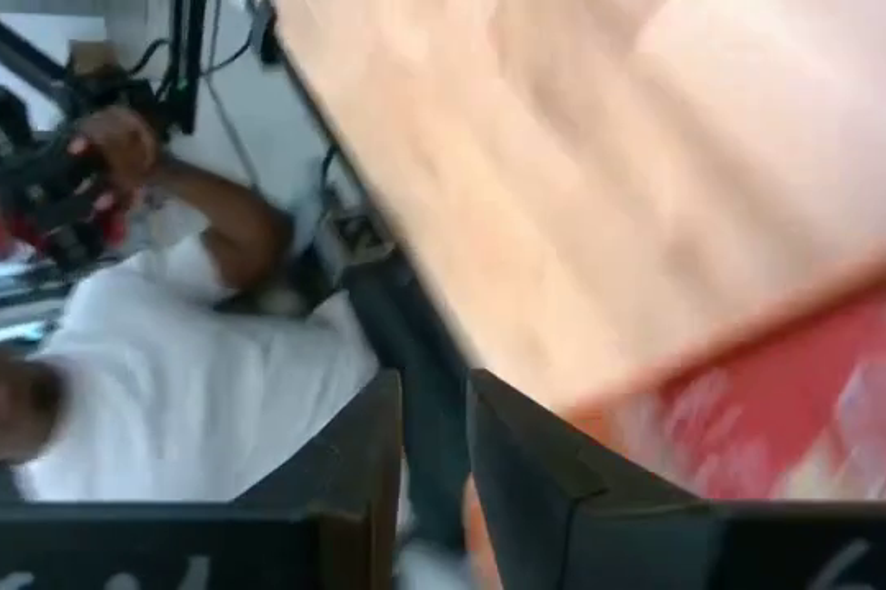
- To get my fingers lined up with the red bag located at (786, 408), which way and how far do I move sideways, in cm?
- 10.1 cm right
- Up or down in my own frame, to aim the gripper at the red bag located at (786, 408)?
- Down
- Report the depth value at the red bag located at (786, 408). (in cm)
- Approx. 14.6 cm
